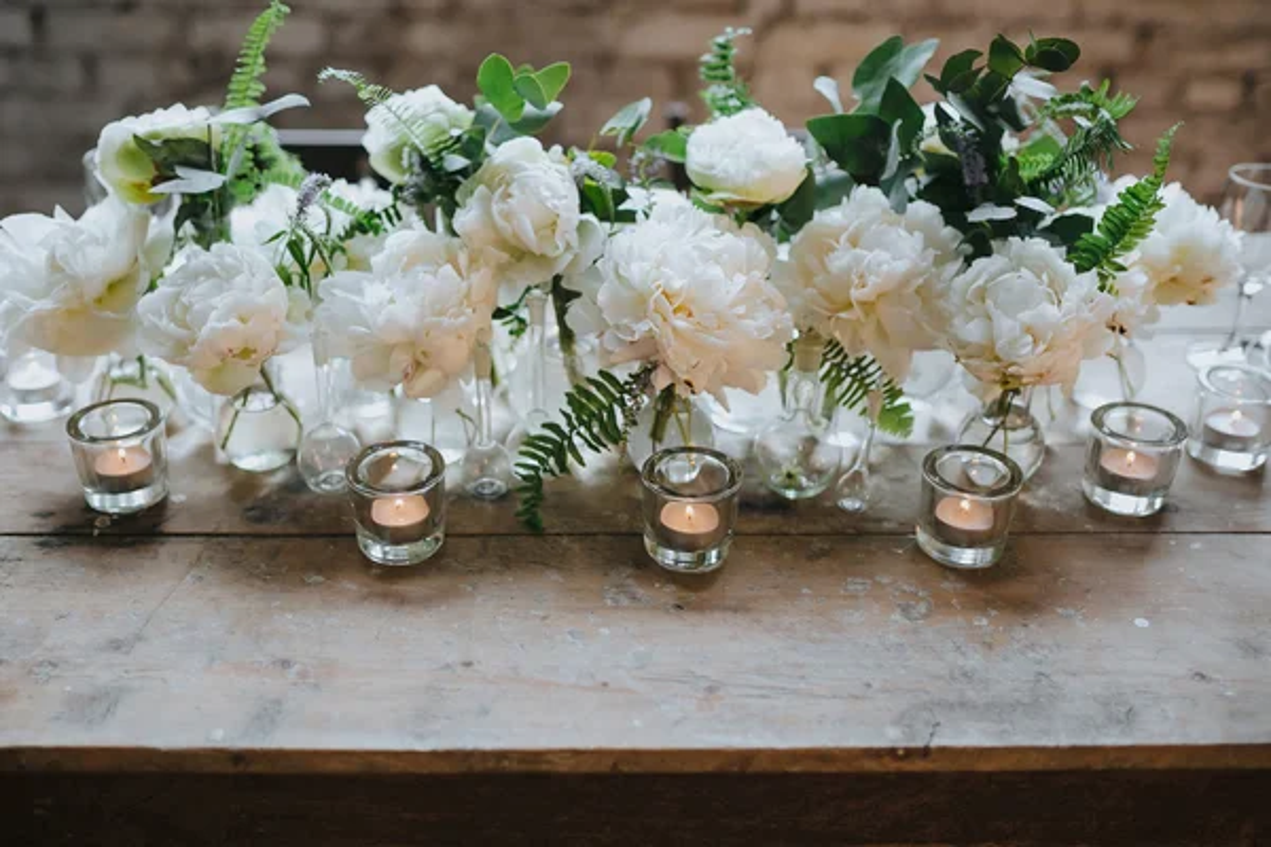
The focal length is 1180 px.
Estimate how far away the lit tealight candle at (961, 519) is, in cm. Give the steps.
Endpoints: (934, 510), (994, 523)
Physical size ~ 5.6 cm
Size in pixels = sqrt((994 - 934)**2 + (523 - 510)**2) = 61 px
Depth = focal length * physical size / size in pixels = 1180 * 5.6 / 61 = 108.3 cm
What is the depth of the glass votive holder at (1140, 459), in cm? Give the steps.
Endpoints: (1134, 401), (1134, 517)
Physical size ~ 11.5 cm
Size in pixels = 517 - 401 = 116 px
Depth = focal length * physical size / size in pixels = 1180 * 11.5 / 116 = 117.0 cm
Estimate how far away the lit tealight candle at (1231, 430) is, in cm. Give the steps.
Endpoints: (1203, 428), (1266, 434)
Physical size ~ 6.7 cm
Size in pixels = sqrt((1266 - 1203)**2 + (434 - 428)**2) = 63 px
Depth = focal length * physical size / size in pixels = 1180 * 6.7 / 63 = 125.5 cm
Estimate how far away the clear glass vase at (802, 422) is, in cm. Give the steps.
Endpoints: (797, 339), (824, 491)
Physical size ~ 15.8 cm
Size in pixels = sqrt((824 - 797)**2 + (491 - 339)**2) = 154 px
Depth = focal length * physical size / size in pixels = 1180 * 15.8 / 154 = 121.1 cm
